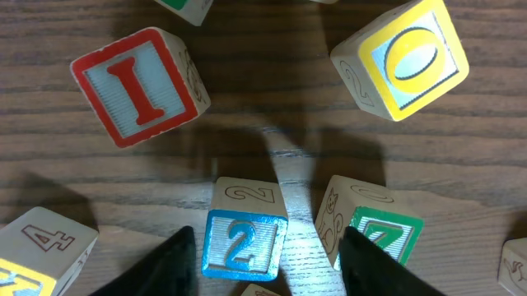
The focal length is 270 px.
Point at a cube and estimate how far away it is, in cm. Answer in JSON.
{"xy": [137, 78], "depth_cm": 8.0}
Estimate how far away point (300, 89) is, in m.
0.12
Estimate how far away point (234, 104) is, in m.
0.11
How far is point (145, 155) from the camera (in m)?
0.12
